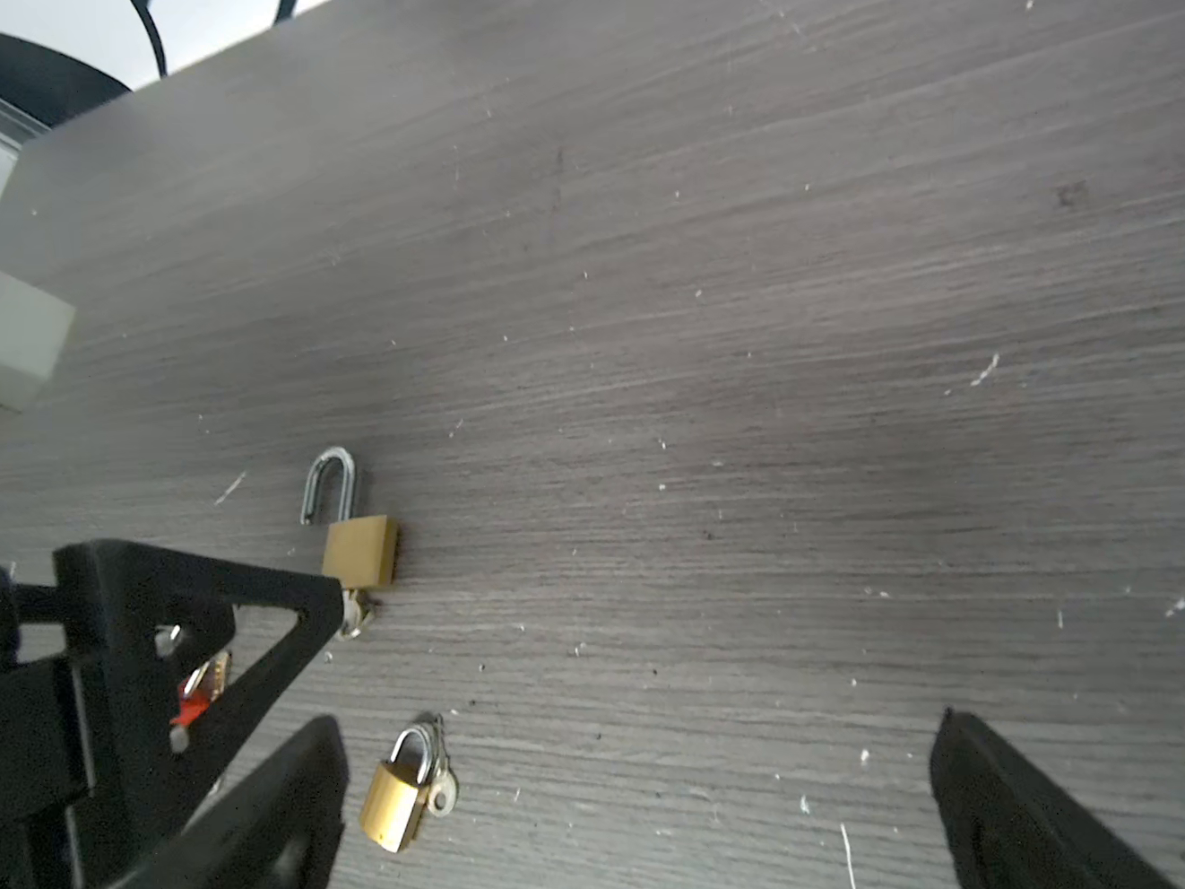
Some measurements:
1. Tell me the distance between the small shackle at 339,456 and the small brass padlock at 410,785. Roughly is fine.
14 cm
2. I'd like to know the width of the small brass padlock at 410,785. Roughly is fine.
3 cm
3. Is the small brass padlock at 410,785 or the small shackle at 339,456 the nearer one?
the small brass padlock
